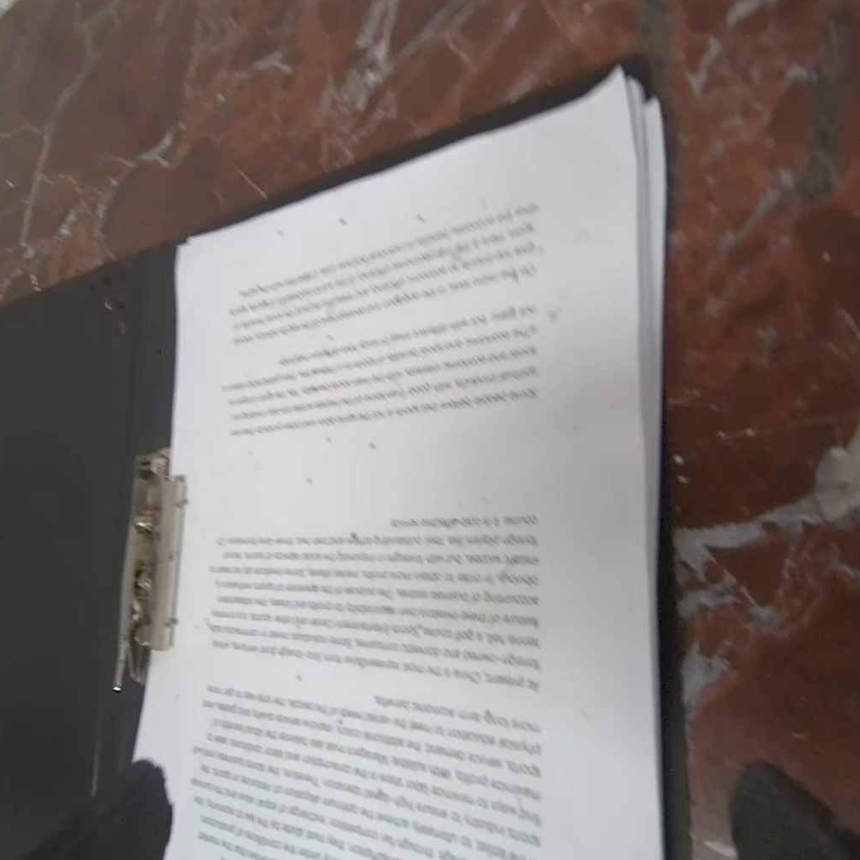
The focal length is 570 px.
### Someone says the files at 416,478 is farther from the camera than the opened folder at 21,521. Are they right? Format: JSON
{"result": "no"}

### If the metal spine clip at 152,557 is handed over to where the files at 416,478 sits, which way does it travel in the image, right or left? Format: JSON
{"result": "right"}

### If the image were rotated 90 degrees clockwise, would the metal spine clip at 152,557 be above or below the files at 416,478? Format: JSON
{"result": "above"}

### After a top-bottom mirror of this image, would the opened folder at 21,521 sit in the right or left half? Format: JSON
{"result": "left"}

